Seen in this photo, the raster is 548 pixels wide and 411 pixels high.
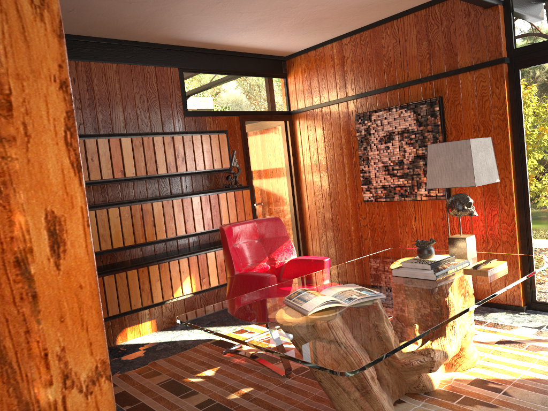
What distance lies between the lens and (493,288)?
2270 millimetres

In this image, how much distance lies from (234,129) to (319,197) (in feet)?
3.91

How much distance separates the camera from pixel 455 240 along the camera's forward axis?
116 inches

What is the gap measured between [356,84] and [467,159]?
215 cm

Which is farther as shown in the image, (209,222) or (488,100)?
(209,222)

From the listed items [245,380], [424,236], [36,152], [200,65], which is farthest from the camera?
[200,65]

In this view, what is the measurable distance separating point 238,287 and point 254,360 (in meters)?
0.51

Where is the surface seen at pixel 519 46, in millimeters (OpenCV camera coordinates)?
(1853, -1200, 3577)

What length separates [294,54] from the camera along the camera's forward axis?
522cm

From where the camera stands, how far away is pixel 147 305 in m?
3.90

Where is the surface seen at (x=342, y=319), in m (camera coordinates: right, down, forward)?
(0.30, 0.49, 2.06)

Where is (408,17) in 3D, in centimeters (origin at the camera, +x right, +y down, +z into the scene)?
(118, -164, 415)

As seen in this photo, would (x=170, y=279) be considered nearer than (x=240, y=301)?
No

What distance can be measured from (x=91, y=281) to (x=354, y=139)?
4.45m

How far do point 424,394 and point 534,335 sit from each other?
1173 millimetres

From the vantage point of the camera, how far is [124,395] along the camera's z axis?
3.01 metres

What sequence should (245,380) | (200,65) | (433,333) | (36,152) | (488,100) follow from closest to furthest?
(36,152), (433,333), (245,380), (488,100), (200,65)

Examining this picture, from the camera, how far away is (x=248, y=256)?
361 cm

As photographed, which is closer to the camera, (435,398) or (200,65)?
(435,398)

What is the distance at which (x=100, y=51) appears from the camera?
398 cm

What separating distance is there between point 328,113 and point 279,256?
1.99 meters

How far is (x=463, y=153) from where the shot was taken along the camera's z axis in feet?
9.04

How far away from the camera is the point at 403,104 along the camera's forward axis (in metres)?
4.24
